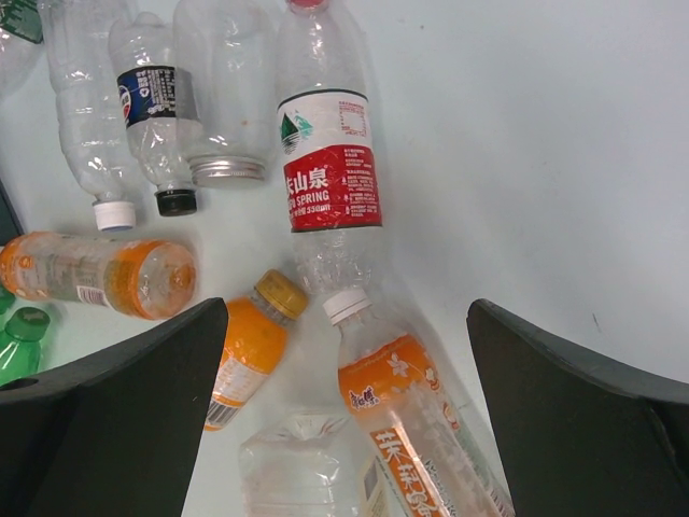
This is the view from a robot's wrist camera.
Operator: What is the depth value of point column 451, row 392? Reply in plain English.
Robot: The estimated depth of point column 451, row 392 from the camera is 11.7 inches.
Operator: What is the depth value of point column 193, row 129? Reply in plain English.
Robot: The estimated depth of point column 193, row 129 from the camera is 12.2 inches.
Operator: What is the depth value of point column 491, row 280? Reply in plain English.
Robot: The estimated depth of point column 491, row 280 from the camera is 11.3 inches.
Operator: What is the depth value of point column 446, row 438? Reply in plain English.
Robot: The estimated depth of point column 446, row 438 from the camera is 9.7 inches.
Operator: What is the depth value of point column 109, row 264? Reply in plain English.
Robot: The estimated depth of point column 109, row 264 from the camera is 12.7 inches.
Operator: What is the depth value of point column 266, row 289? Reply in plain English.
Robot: The estimated depth of point column 266, row 289 from the camera is 11.8 inches.
